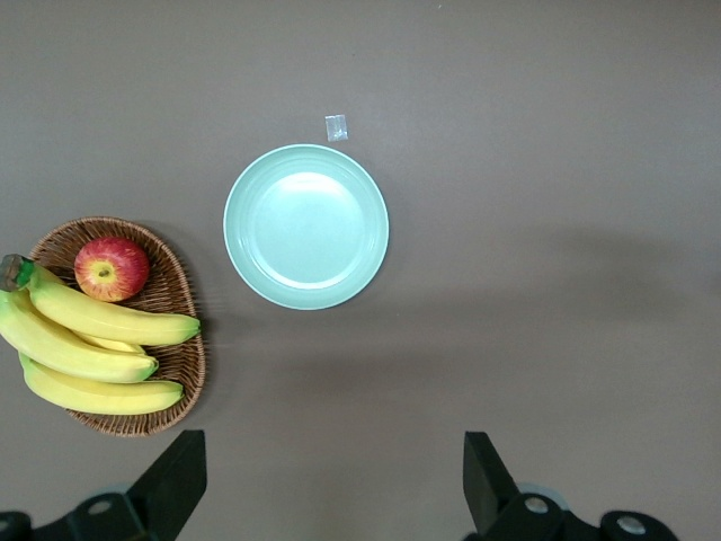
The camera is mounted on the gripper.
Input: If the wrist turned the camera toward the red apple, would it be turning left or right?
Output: left
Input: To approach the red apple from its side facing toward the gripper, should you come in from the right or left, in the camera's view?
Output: right
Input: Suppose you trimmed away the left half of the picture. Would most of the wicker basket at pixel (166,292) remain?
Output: no
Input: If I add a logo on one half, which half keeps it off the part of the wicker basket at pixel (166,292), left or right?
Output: right
